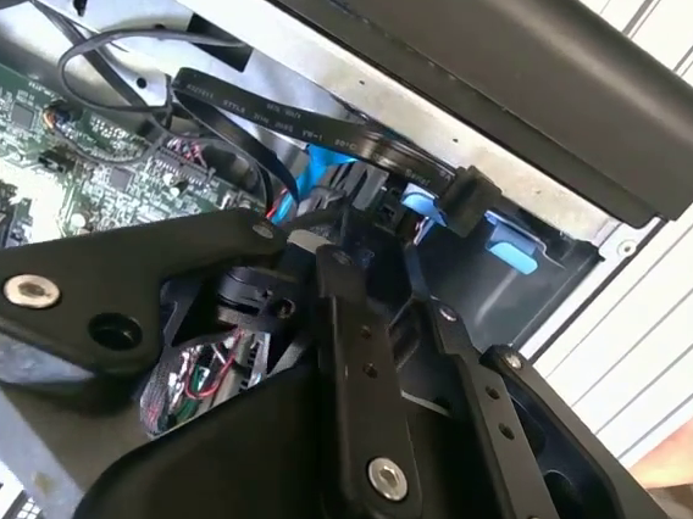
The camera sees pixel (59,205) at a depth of 12 inches.
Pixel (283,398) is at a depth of 3 inches.
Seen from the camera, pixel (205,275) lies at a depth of 4 inches.
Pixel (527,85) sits 5 inches from the camera.
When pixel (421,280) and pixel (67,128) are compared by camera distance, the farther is pixel (67,128).
